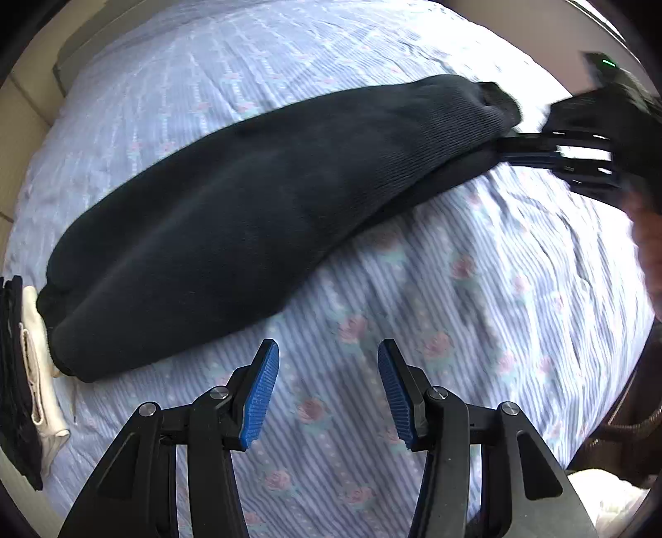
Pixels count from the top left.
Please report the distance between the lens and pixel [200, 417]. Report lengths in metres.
The camera is 0.062 m from pixel [200, 417].
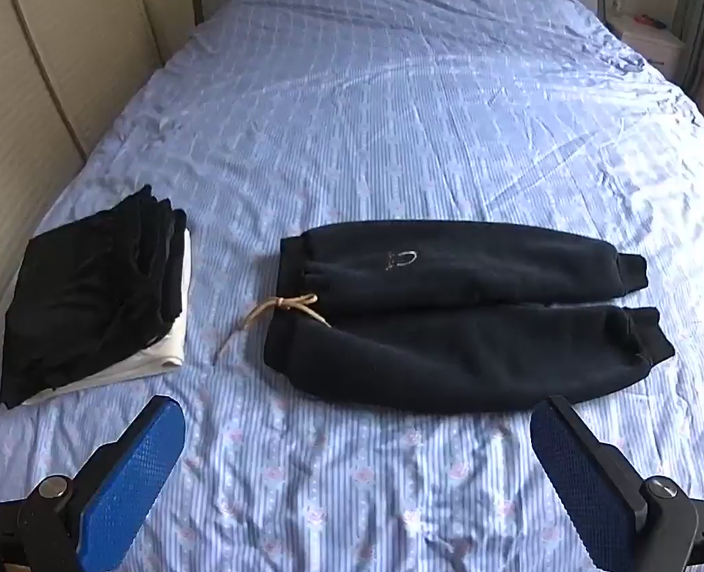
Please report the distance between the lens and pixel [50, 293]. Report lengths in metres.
The camera is 0.485 m from pixel [50, 293].
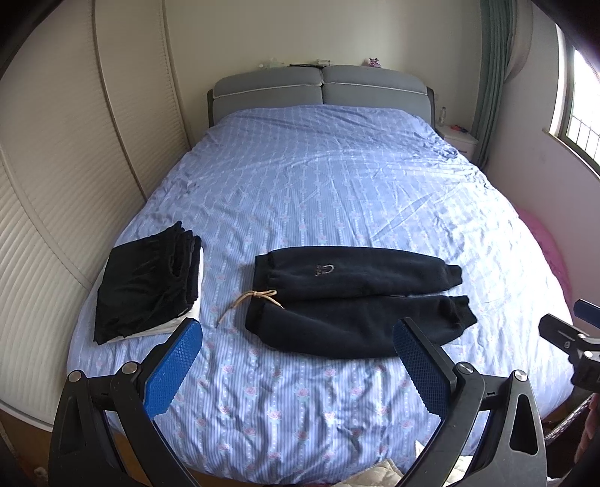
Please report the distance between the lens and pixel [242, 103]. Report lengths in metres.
The camera is 1.499 m from pixel [242, 103].
